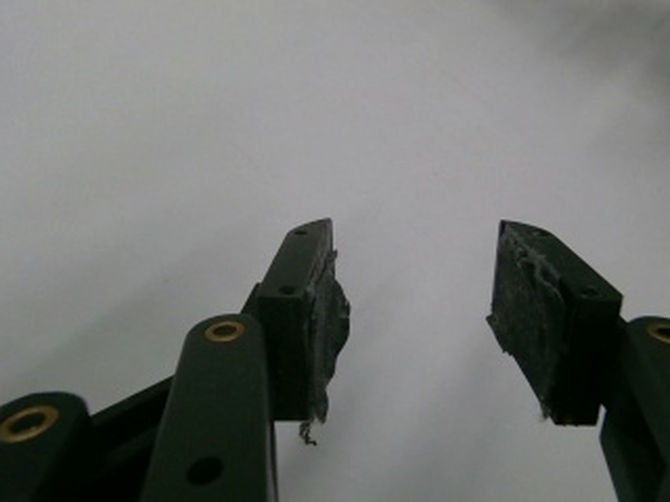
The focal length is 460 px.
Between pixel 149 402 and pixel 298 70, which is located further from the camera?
pixel 298 70

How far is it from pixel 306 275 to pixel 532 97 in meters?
0.190

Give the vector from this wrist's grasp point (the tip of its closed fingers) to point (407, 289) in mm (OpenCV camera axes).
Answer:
(7, 12, 50)

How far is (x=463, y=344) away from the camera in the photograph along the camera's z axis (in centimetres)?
15.3

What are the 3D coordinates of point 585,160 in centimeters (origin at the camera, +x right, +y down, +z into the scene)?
(11.7, -4.3, 20.3)

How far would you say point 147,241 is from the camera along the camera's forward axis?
156 millimetres

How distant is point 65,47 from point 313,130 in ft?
0.340

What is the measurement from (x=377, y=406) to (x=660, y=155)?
0.627 ft

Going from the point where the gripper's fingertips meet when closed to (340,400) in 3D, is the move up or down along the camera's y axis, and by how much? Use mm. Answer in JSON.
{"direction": "down", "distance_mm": 44}

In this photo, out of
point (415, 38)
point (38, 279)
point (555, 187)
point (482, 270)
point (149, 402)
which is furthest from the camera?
point (415, 38)

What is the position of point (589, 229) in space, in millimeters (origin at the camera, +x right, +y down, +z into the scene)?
(108, -9, 185)

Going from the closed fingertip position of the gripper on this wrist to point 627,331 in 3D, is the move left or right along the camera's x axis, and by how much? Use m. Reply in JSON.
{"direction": "right", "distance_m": 0.029}

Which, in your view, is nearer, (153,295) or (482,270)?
(153,295)

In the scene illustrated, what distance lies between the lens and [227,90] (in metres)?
0.191

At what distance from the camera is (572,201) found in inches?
7.51

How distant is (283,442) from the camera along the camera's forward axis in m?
0.132

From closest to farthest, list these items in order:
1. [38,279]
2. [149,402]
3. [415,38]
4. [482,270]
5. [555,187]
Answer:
1. [149,402]
2. [38,279]
3. [482,270]
4. [555,187]
5. [415,38]

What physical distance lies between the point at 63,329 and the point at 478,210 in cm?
14.9

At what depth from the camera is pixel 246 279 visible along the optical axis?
15.4 cm

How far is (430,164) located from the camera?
0.618 feet

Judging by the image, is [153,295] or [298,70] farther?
[298,70]

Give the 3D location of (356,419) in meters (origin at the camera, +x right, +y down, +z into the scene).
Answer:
(0.007, 0.051, 0.138)

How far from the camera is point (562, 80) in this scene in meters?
0.227

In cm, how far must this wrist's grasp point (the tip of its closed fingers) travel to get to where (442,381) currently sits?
5.7

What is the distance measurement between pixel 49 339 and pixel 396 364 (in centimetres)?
10.4

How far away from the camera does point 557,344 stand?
7.9 cm

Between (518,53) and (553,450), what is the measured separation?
0.639 feet
